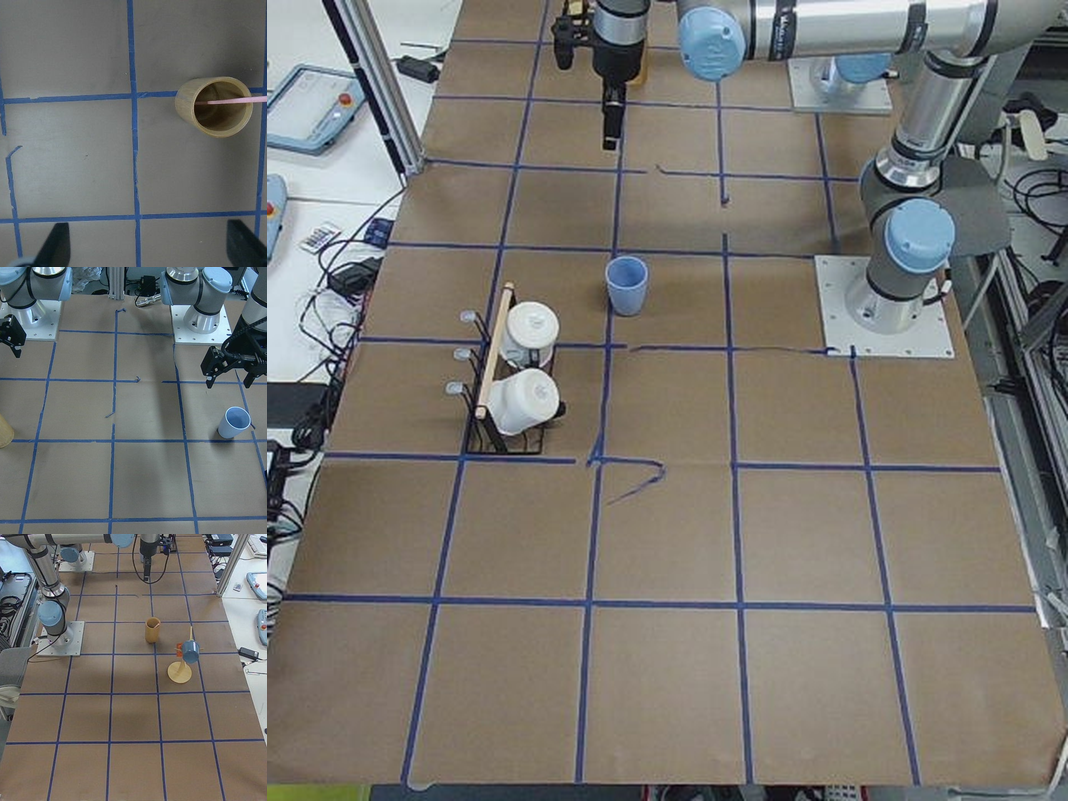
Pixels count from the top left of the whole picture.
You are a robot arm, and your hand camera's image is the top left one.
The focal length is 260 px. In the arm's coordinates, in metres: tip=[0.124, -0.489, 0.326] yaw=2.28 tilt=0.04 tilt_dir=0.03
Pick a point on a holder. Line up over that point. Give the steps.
Holder: at (186, 104)
Where the gripper would land: (138, 142)
Offset right in the image ≈ 0.070 m
Offset up in the image ≈ 0.072 m
Image right, in the arm's axes = (cos(yaw), sin(yaw)) = (cos(2.28), sin(2.28)) = (-0.651, 0.759)
Image up, in the arm's axes = (-sin(yaw), cos(yaw)) = (-0.759, -0.651)
Move = offset right × image right + offset up × image up = 0.070 × (-0.651, 0.759) + 0.072 × (-0.759, -0.651) = (-0.100, 0.006) m
Target = tip + move = (0.124, -0.489) + (-0.100, 0.006) = (0.024, -0.483) m
Length of the move = √((-0.100)² + 0.006²) = 0.100 m
Already lined up (within 0.02 m)? 0.100 ≥ 0.02, so no
